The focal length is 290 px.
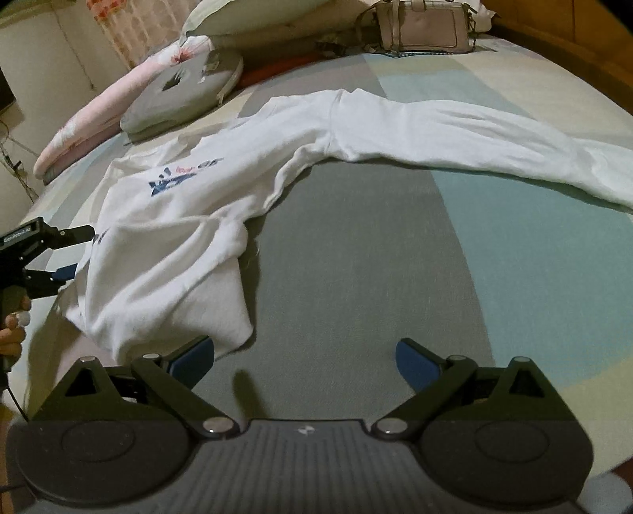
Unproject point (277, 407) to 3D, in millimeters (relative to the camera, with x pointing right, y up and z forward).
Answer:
(-16, -75, 149)

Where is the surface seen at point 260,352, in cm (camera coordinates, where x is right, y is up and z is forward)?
(-2.7, -4.9, 17.3)

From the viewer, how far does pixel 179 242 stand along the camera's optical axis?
0.190m

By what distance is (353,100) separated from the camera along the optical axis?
31.9 cm

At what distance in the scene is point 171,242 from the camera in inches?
7.38

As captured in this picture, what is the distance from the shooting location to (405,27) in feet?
1.479

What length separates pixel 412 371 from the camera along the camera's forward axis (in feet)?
0.360

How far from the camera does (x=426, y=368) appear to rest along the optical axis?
9.8 cm

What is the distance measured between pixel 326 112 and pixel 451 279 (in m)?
0.264

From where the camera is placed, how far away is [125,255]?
0.567ft

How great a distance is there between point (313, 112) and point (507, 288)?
0.308m

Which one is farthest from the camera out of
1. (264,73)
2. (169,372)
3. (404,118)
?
(264,73)

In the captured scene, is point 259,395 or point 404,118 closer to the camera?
point 259,395

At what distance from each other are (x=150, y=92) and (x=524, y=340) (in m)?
0.839

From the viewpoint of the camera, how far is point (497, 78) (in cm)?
32.7

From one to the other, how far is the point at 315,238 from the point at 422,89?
31.2 cm

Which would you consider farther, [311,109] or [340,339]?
[311,109]

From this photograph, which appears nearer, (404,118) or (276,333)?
(276,333)

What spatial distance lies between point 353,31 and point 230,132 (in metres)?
0.508

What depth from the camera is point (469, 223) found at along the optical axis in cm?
18.3

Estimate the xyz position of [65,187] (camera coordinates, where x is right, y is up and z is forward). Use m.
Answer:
(-0.773, 0.269, 0.684)

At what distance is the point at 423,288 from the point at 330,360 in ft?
0.228

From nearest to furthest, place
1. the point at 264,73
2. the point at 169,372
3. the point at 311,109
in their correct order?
the point at 169,372
the point at 311,109
the point at 264,73
